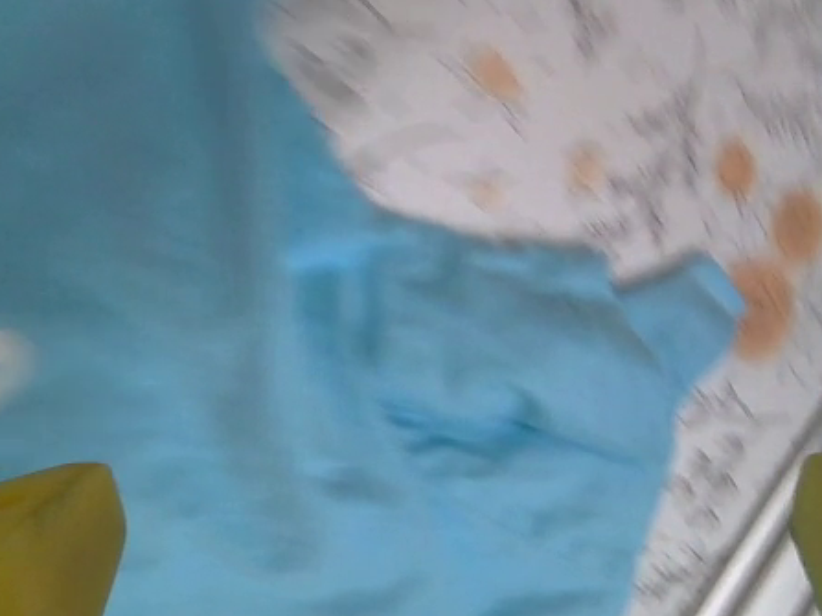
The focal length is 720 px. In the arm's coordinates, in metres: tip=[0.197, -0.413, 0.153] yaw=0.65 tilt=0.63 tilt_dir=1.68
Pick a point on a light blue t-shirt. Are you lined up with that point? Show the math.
Light blue t-shirt: pixel (385, 431)
Going straight down, the gripper lands at: (301, 375)
Offset right in the image ≈ 0.026 m
Offset up in the image ≈ -0.019 m
Image right, in the arm's axes = (cos(yaw), sin(yaw)) = (cos(0.65), sin(0.65)) = (0.796, 0.605)
Image up, in the arm's axes = (-sin(yaw), cos(yaw)) = (-0.605, 0.796)
Move = offset right × image right + offset up × image up = 0.026 × (0.796, 0.605) + (-0.019) × (-0.605, 0.796) = (0.032, 0.001) m
New position = tip + move = (0.197, -0.413) + (0.032, 0.001) = (0.229, -0.412) m
Distance to move = √(0.032² + 0.001²) = 0.032 m
Lined up (within 0.02 m)? 0.032 ≥ 0.02, so no
